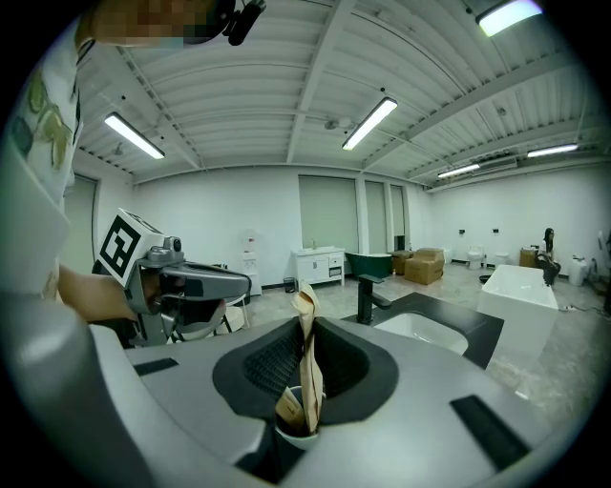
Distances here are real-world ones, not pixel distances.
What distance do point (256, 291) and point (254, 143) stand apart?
3092 mm

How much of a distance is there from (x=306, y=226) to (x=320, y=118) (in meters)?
2.318

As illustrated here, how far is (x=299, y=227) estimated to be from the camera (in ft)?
11.266

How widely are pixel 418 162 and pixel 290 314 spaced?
5.121 m

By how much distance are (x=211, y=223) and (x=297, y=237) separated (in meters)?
2.057

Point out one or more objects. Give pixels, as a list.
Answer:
- tan paper-wrapped toothbrush [308, 367]
- cup [298, 439]

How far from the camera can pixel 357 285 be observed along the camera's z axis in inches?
125.10

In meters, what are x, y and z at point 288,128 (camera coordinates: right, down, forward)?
(-0.353, -2.118, 2.156)

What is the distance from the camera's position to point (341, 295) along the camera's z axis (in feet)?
9.072

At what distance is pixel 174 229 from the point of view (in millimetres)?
2705

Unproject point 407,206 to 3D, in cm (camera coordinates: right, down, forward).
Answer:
(348.5, -139.5, 442.2)

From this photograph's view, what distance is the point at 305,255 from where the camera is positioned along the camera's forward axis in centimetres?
301.7

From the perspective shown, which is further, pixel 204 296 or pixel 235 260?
pixel 235 260

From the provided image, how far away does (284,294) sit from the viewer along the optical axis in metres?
2.993

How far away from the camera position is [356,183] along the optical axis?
382.0 centimetres

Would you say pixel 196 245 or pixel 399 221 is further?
pixel 399 221

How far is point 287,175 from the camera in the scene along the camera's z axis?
3297 mm

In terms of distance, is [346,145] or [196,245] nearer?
[346,145]
